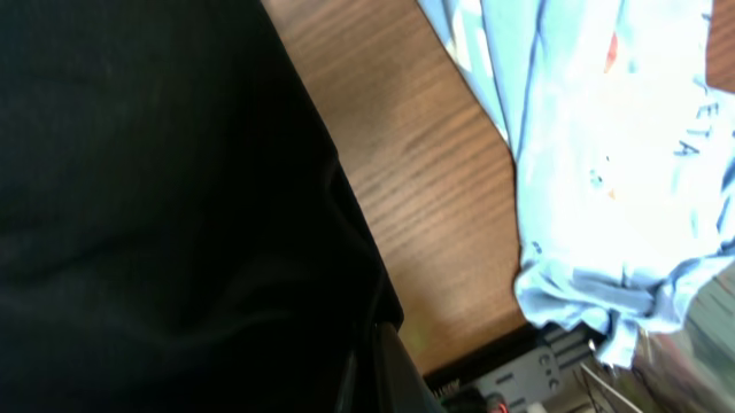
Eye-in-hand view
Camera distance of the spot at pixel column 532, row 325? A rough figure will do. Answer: 31 centimeters
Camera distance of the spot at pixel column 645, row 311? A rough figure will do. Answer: 29 centimeters
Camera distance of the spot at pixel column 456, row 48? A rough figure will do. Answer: 19 centimeters
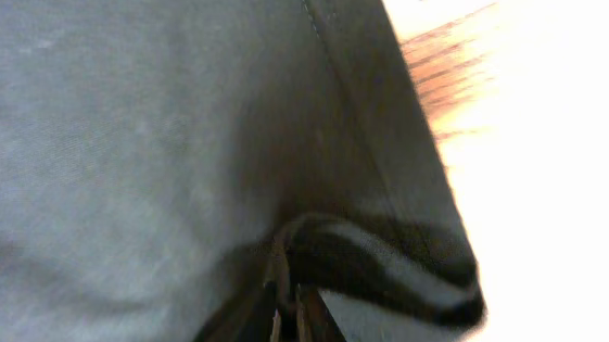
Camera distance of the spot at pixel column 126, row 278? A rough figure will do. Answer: 13 centimeters
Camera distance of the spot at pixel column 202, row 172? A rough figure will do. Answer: 11 centimeters
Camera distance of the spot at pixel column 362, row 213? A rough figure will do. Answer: 11 centimeters
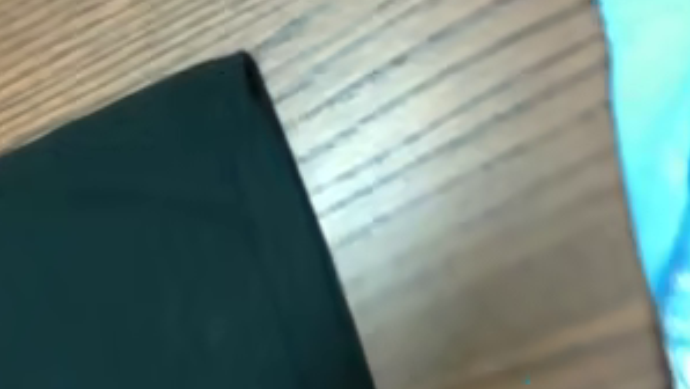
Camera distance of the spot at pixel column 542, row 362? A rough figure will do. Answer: 23 centimeters
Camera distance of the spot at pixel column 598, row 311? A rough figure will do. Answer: 23 centimeters
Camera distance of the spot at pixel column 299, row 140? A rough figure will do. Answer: 23 centimeters
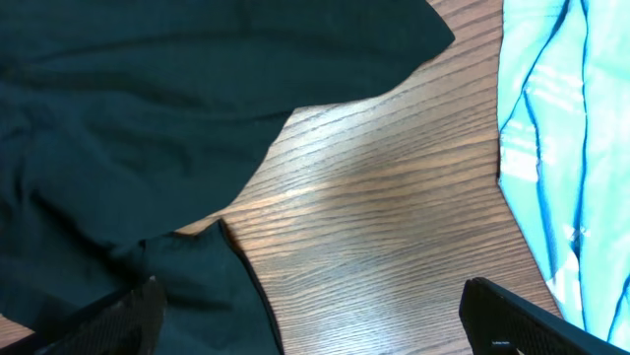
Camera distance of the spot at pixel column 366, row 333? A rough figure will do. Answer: 28 centimeters
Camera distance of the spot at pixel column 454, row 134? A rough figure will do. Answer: 25 centimeters
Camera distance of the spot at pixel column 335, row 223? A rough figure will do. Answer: 28 centimeters
